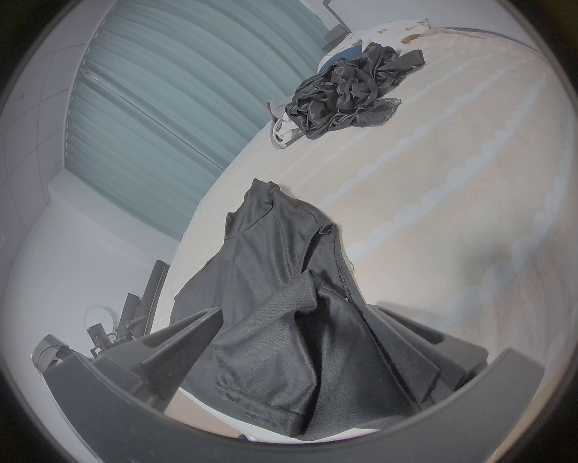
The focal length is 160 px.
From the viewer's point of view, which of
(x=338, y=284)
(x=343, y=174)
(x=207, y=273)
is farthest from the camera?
(x=207, y=273)

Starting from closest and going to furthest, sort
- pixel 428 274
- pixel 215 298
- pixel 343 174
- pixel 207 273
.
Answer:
pixel 428 274 → pixel 343 174 → pixel 215 298 → pixel 207 273

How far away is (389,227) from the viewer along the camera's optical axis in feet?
0.38

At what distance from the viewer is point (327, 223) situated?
153mm

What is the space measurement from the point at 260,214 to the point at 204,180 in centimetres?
176.4

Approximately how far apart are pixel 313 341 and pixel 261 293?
93mm

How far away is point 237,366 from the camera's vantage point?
141 millimetres

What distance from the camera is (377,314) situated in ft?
0.25

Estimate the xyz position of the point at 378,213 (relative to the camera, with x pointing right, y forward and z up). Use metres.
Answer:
(0.082, 0.130, 0.016)

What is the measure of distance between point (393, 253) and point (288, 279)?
106 mm

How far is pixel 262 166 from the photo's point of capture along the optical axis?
0.45m

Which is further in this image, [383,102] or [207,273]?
[207,273]

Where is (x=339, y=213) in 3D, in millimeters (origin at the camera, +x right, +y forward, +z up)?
(54, 164, 20)

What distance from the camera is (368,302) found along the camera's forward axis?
0.10 meters

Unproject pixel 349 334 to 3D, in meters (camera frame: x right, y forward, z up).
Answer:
(0.042, 0.093, -0.072)

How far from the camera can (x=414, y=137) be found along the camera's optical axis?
5.15 inches

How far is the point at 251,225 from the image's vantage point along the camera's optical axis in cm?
28.0

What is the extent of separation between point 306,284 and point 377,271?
6.0 cm

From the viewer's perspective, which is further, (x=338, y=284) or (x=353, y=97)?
(x=353, y=97)

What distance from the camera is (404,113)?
0.507 feet

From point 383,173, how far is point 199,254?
1.807 ft

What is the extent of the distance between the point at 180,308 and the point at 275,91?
1.66m

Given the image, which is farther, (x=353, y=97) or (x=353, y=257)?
(x=353, y=97)
